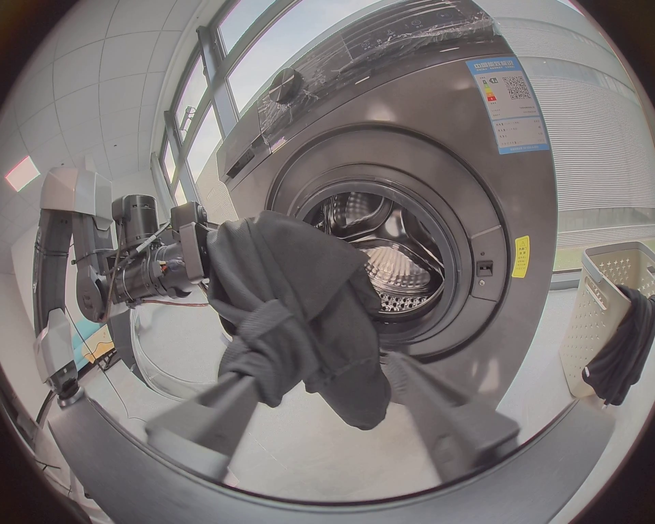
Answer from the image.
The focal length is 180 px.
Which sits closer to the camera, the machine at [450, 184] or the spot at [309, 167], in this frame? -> the machine at [450, 184]
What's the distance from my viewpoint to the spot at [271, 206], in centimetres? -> around 34.8 cm
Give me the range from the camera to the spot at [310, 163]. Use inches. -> around 10.3 in
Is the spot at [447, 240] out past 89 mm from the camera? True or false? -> true
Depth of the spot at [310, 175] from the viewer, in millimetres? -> around 273 mm
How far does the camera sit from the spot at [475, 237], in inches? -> around 7.2 in
